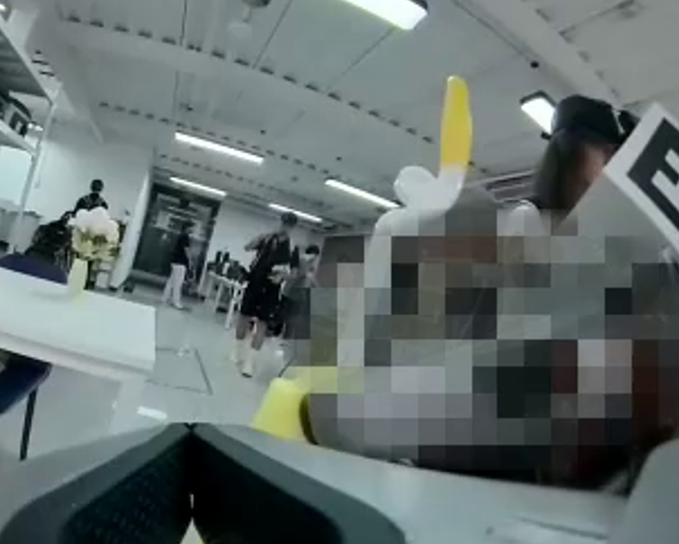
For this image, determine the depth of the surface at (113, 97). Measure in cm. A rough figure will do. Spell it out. Three hundred forty-seven centimetres.
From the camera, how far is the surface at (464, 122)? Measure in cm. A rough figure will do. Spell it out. Twenty centimetres.
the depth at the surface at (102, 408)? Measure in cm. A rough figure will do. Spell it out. One hundred fifty centimetres.
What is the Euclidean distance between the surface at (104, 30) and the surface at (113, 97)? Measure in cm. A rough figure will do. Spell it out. One hundred sixty centimetres.
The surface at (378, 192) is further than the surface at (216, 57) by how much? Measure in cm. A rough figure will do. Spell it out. Two hundred fifty-nine centimetres.
